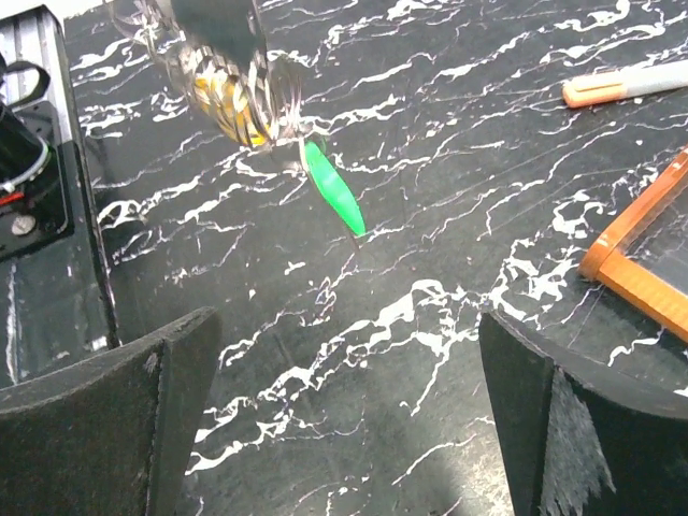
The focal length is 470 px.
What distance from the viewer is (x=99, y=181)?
0.43 meters

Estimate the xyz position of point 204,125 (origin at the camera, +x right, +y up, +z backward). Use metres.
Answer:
(-0.130, 0.124, -0.446)

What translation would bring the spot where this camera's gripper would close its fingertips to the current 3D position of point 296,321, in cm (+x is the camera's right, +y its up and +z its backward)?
(-3.3, -2.4, -16.8)

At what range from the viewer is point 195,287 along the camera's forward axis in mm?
347

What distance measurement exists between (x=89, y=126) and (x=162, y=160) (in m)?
0.11

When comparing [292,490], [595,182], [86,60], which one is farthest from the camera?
[86,60]

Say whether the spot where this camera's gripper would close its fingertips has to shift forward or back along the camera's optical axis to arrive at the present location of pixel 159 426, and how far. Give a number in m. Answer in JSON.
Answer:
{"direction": "back", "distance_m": 0.043}

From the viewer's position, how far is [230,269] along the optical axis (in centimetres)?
35.1

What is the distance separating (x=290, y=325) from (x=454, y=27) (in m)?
0.35

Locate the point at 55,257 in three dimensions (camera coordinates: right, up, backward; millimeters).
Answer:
(-234, 0, -392)

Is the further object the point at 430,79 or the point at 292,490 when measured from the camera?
the point at 430,79

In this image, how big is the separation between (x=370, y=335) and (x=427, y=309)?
0.136 feet

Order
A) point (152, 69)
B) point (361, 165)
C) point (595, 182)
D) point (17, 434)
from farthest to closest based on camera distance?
1. point (152, 69)
2. point (361, 165)
3. point (595, 182)
4. point (17, 434)

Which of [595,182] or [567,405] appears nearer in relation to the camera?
[567,405]

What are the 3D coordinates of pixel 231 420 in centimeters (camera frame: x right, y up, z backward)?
(-6.8, -10.0, -28.8)

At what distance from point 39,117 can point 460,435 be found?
50.7cm

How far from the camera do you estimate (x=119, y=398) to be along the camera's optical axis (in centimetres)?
9.0

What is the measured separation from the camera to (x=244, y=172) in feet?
1.32

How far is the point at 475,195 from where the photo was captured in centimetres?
34.7

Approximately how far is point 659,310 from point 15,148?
1.642 ft

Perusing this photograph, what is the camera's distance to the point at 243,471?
0.889 ft

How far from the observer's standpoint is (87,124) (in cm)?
48.0

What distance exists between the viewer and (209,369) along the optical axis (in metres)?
0.14

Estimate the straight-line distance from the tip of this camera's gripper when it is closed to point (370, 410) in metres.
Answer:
0.15

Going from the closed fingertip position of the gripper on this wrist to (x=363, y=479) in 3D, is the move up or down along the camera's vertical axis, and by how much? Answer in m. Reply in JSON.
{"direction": "down", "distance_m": 0.104}

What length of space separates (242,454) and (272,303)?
3.90 inches

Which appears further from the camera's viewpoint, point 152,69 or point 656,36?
point 152,69
